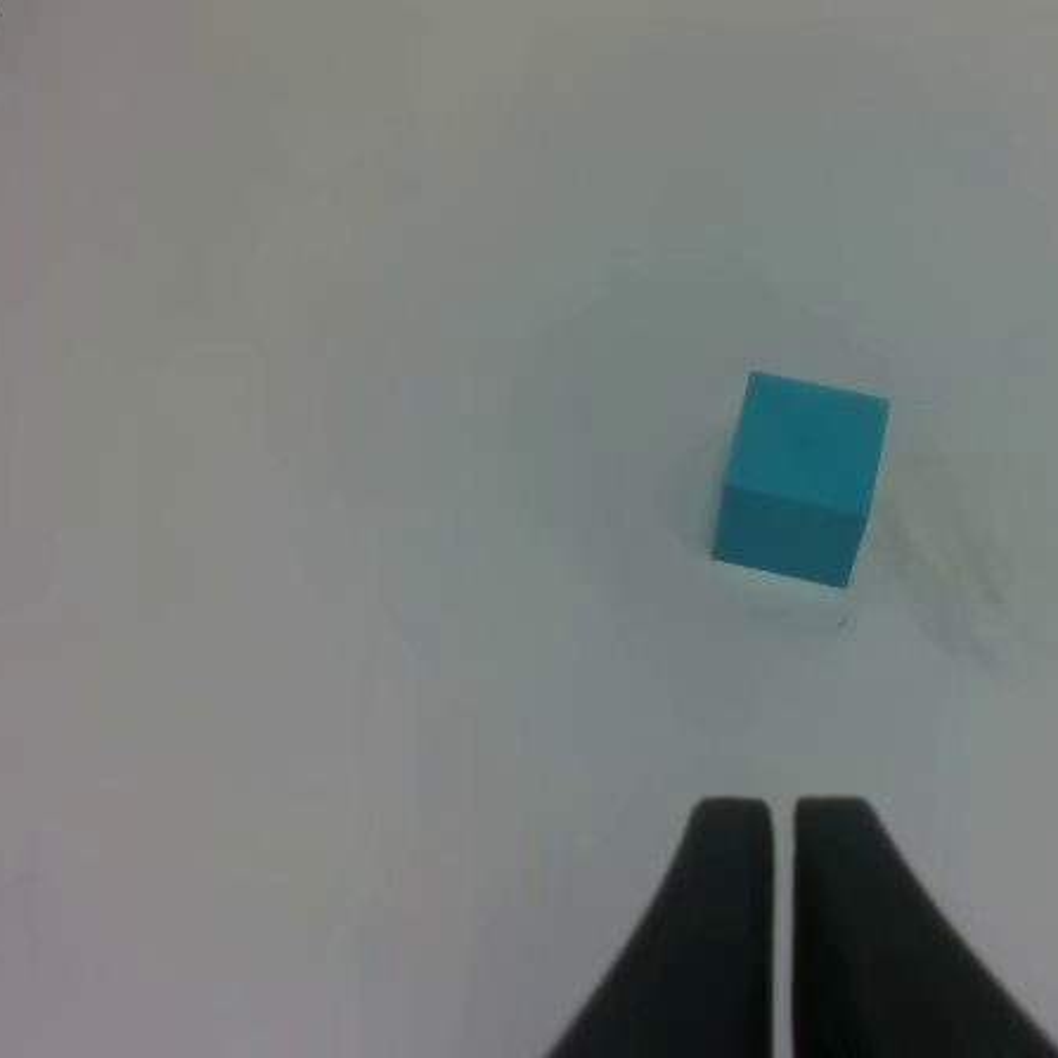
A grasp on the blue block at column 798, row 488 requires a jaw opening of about 3.9 centimeters.
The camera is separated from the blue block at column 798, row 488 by 38.4 centimeters.
